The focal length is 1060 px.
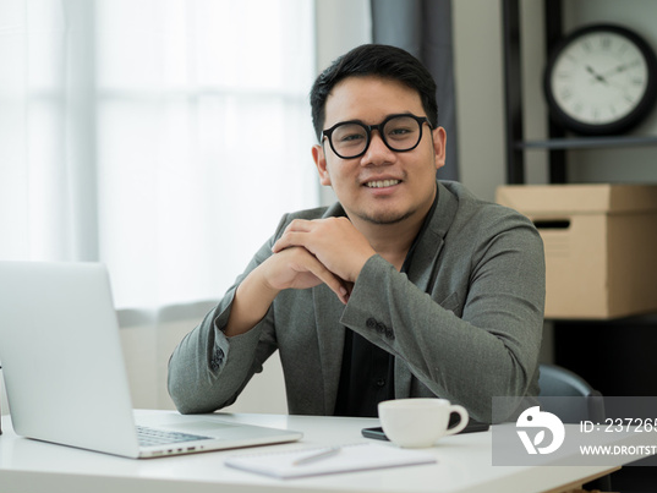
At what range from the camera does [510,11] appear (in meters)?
3.20

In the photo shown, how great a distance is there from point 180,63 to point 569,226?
1214 mm

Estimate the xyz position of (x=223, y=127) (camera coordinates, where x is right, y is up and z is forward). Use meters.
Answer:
(-0.26, 0.30, 2.64)

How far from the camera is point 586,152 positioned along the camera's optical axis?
3484 mm

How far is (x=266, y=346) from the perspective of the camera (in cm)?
192

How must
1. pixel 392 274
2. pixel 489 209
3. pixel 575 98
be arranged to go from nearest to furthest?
pixel 392 274
pixel 489 209
pixel 575 98

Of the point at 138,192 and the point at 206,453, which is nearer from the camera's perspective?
the point at 206,453

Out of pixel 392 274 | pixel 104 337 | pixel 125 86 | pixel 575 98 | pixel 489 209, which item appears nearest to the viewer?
pixel 104 337

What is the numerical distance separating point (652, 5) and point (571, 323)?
1.02 metres

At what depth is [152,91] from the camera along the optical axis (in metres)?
2.44

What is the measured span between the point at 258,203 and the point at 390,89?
3.12 feet

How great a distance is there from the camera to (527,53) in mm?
3549

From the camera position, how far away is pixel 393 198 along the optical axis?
6.04 ft

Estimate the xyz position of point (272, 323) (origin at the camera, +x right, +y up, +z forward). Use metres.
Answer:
(-0.10, -0.14, 1.92)

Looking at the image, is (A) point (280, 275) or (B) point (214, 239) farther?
(B) point (214, 239)

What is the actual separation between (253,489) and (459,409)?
1.06 feet

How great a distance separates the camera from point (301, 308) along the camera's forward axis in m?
1.89

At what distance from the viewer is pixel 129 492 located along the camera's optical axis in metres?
1.19

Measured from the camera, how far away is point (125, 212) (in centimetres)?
237

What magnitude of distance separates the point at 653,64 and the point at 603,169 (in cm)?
39

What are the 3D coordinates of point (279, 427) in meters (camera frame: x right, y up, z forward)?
(-0.07, -0.27, 1.55)

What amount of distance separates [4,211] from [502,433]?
3.74 feet
